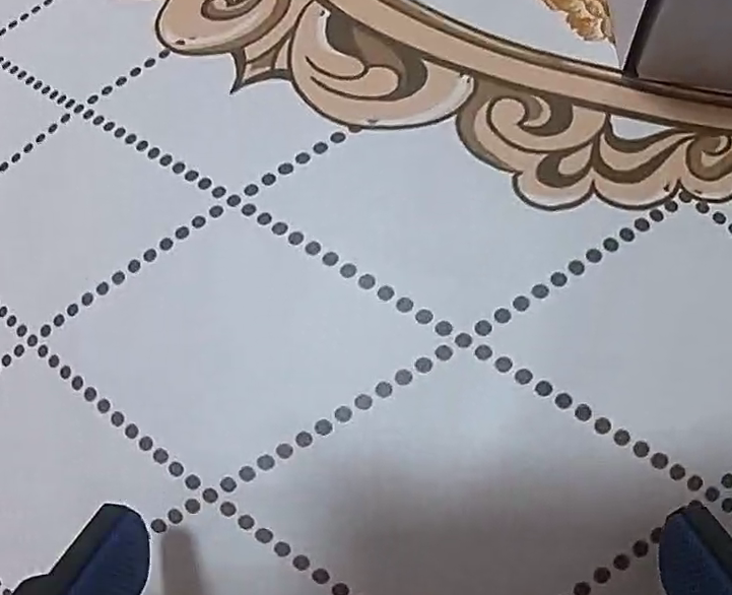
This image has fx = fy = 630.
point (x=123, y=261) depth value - 6 inches
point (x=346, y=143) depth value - 6 inches
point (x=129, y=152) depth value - 6 inches
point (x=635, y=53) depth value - 5 inches
